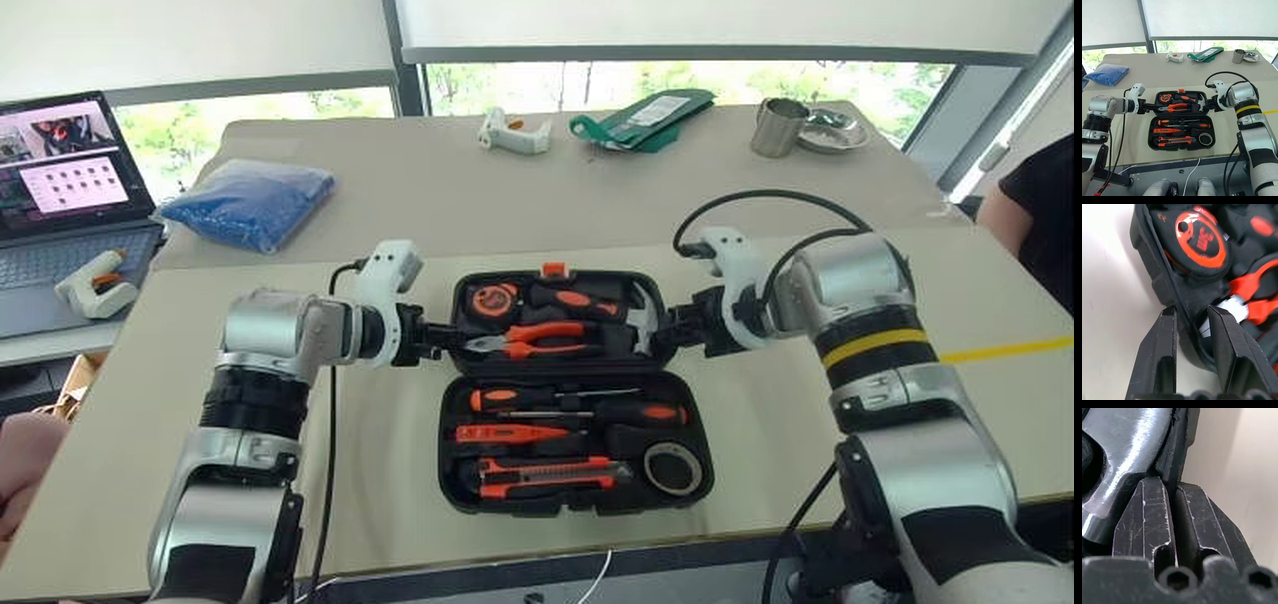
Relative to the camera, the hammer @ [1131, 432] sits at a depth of 0.094 m.
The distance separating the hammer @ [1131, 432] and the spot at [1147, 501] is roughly 0.029 m.
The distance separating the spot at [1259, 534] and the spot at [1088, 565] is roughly 0.088 m.
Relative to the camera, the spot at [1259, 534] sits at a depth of 0.122 m.
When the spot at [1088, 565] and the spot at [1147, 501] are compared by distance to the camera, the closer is the spot at [1088, 565].
